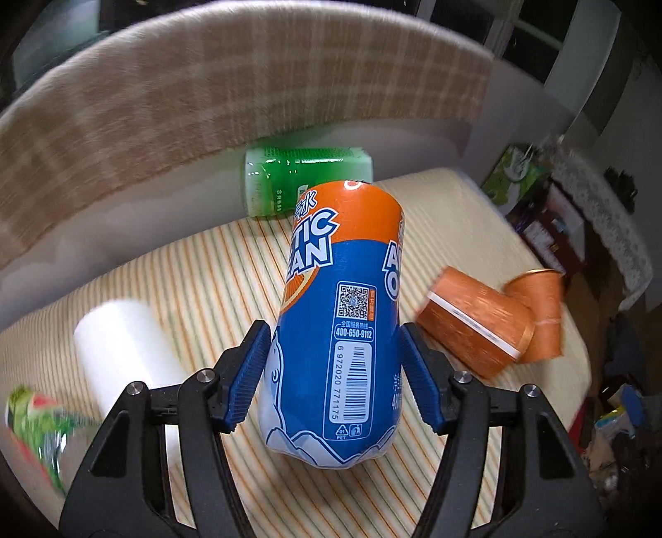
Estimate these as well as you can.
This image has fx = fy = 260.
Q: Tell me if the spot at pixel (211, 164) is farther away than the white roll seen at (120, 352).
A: Yes.
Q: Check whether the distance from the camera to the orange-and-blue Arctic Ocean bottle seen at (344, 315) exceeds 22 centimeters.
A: No.
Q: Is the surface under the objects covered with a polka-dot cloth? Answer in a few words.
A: No, it's striped.
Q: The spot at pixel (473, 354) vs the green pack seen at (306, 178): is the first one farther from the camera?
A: No.
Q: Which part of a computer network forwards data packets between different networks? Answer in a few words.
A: A router
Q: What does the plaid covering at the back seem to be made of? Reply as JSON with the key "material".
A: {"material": "fabric"}
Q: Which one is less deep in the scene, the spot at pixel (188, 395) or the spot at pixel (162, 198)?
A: spot at pixel (188, 395)
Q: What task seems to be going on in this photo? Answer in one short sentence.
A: A gripper is grasping an orange-and-blue drink container from a cloth-covered surface.
